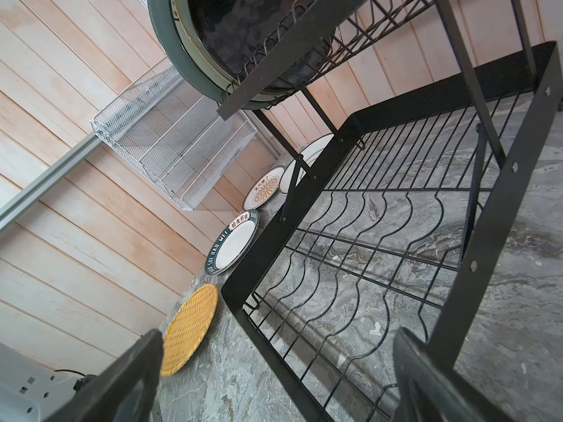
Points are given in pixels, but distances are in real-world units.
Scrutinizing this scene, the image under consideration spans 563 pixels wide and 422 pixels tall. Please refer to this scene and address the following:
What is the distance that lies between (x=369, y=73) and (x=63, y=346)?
3.231 feet

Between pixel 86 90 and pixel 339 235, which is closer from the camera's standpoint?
pixel 339 235

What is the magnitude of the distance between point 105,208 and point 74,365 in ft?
1.29

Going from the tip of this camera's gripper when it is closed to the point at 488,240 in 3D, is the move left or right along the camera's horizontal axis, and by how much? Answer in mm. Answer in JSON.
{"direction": "right", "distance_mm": 163}

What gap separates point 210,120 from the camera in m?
0.69

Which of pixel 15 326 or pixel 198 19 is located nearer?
pixel 198 19

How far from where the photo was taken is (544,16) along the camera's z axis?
341mm

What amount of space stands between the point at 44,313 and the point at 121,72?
638mm

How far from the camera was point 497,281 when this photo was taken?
208mm

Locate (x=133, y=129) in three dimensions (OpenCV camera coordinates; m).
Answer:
(-0.392, -0.203, 0.613)

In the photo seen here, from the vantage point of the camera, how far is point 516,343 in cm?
17.8

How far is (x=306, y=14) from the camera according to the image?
0.470ft

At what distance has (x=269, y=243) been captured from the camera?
16.24 inches

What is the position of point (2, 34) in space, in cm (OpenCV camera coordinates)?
(-66.9, -39.8, 54.1)

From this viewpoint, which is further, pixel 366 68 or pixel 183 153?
pixel 183 153

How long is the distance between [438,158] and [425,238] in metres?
0.12

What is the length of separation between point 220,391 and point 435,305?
1.015 feet

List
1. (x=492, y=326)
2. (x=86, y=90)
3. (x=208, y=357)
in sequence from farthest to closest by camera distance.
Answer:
(x=86, y=90) > (x=208, y=357) > (x=492, y=326)

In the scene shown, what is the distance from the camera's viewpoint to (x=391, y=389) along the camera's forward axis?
0.21m

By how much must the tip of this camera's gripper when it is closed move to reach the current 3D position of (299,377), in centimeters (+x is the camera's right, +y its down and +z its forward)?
(2.3, 13.0, 17.9)

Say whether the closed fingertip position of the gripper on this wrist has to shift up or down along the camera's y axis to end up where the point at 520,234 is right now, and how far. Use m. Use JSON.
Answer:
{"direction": "up", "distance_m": 0.029}

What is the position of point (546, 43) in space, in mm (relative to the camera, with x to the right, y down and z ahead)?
(293, -173, 266)

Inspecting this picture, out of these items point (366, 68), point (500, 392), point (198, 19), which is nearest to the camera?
point (500, 392)

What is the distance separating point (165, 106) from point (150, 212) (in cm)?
31.1

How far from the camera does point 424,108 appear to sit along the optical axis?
1.237 feet

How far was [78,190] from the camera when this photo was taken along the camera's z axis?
2.026 feet

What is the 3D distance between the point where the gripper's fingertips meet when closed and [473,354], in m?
0.19
